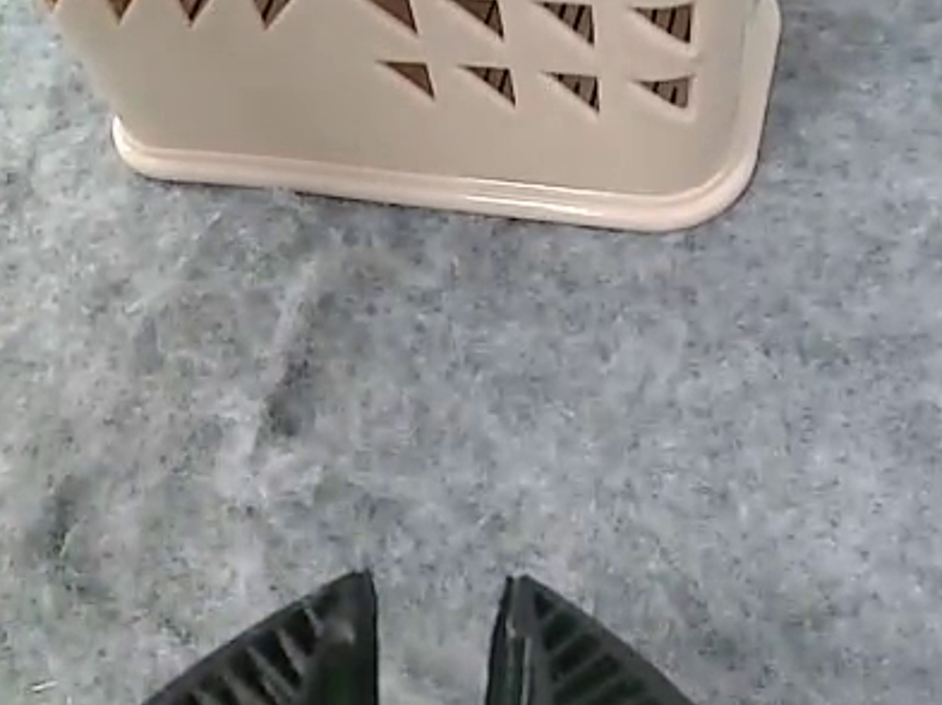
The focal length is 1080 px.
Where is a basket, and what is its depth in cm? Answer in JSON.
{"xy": [454, 77], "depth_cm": 19.5}
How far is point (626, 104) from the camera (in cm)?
19.0
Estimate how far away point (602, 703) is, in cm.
10.9
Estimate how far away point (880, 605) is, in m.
0.172
